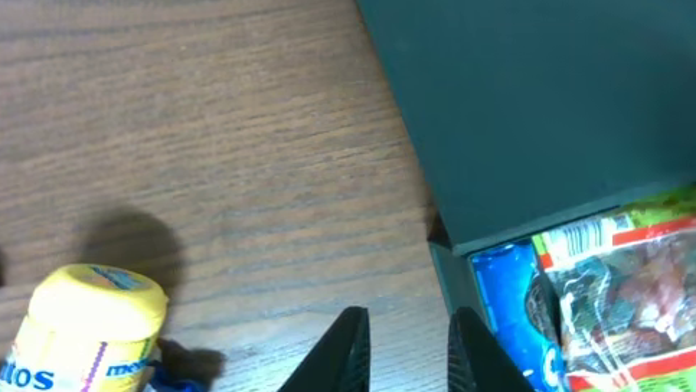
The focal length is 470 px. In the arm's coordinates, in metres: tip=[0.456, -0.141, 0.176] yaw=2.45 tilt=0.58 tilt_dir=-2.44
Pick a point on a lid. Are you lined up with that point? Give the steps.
Lid: at (100, 301)
Going straight down, the gripper lands at: (367, 258)
Offset right in the picture ~ -0.122 m
Offset up in the picture ~ -0.015 m
Picture right, in the arm's axes = (cos(yaw), sin(yaw)) = (cos(2.45), sin(2.45)) = (-0.770, 0.638)
Picture up, in the arm's axes = (-sin(yaw), cos(yaw)) = (-0.638, -0.770)
Move = offset right * picture right + offset up * picture up = -0.122 * (-0.770, 0.638) + (-0.015) * (-0.638, -0.770) = (0.104, -0.066) m
New position = tip + move = (0.456, -0.141) + (0.104, -0.066) = (0.560, -0.207) m
Length of the move = sqrt(0.104**2 + (-0.066)**2) = 0.123 m
Lined up (within 0.02 m)? 0.123 >= 0.02, so no
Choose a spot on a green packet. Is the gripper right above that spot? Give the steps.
Green packet: at (650, 265)
Going straight down, the gripper lands at: (367, 258)
Offset right in the picture ~ 0.161 m
Offset up in the picture ~ -0.002 m
Picture right, in the arm's axes = (cos(yaw), sin(yaw)) = (cos(2.45), sin(2.45)) = (-0.770, 0.638)
Picture up, in the arm's axes = (-sin(yaw), cos(yaw)) = (-0.638, -0.770)
Move = offset right * picture right + offset up * picture up = 0.161 * (-0.770, 0.638) + (-0.002) * (-0.638, -0.770) = (-0.123, 0.104) m
New position = tip + move = (0.456, -0.141) + (-0.123, 0.104) = (0.333, -0.037) m
Length of the move = sqrt((-0.123)**2 + 0.104**2) = 0.161 m
Lined up (within 0.02 m)? 0.161 >= 0.02, so no
